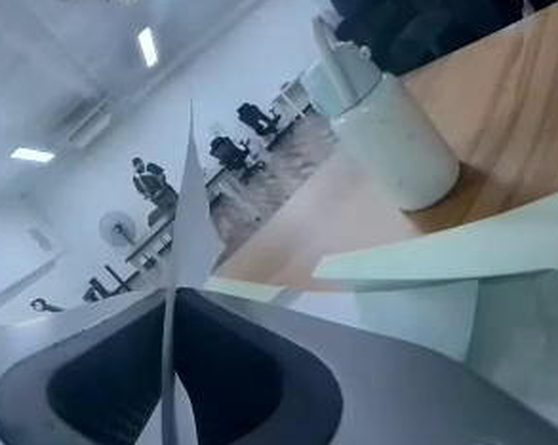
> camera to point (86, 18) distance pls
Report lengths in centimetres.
about 236.8 cm
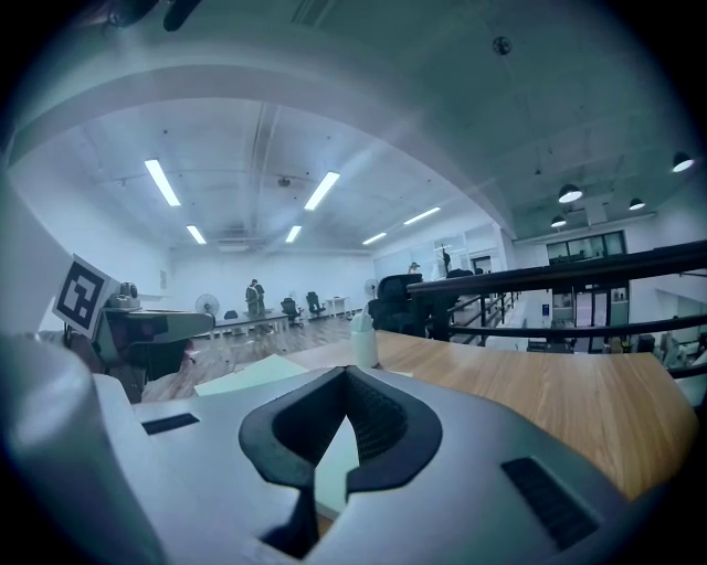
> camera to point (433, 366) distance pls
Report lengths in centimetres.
about 45.7 cm
